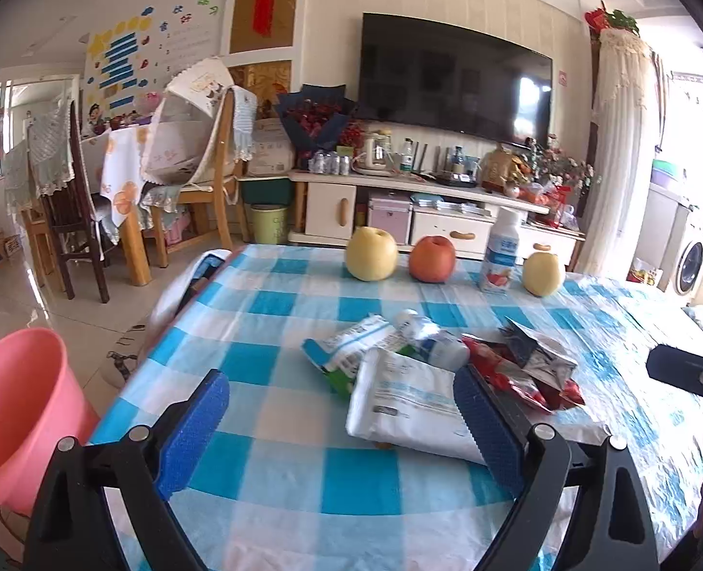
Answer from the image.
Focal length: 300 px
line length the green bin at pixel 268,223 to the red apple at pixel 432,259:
132cm
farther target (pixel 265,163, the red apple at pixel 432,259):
Pixel 265,163
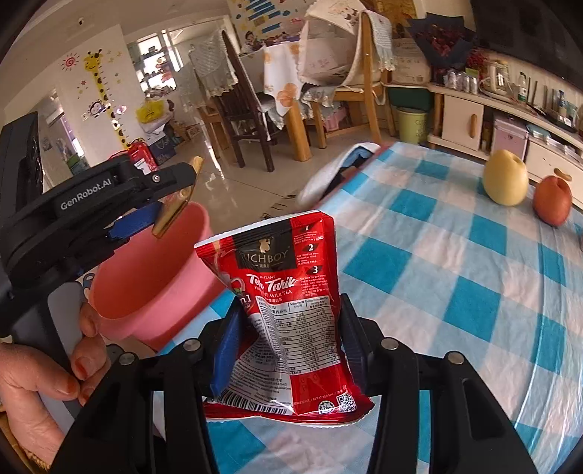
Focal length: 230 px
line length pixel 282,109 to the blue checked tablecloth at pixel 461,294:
131cm
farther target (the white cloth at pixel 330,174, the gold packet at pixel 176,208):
The white cloth
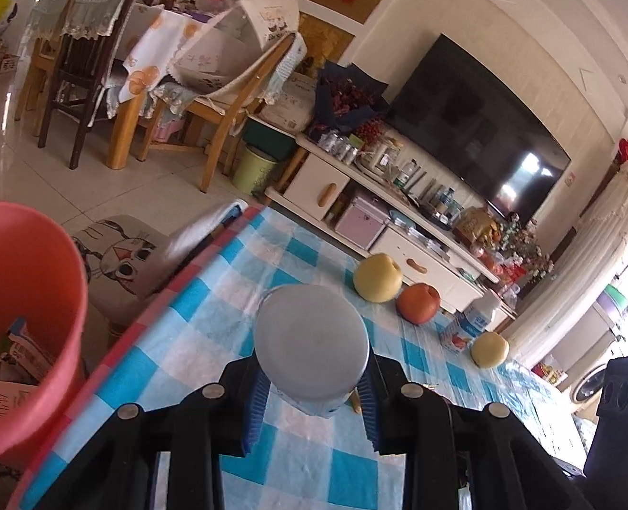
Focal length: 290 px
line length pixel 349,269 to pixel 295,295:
45cm
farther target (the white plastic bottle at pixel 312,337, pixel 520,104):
Pixel 520,104
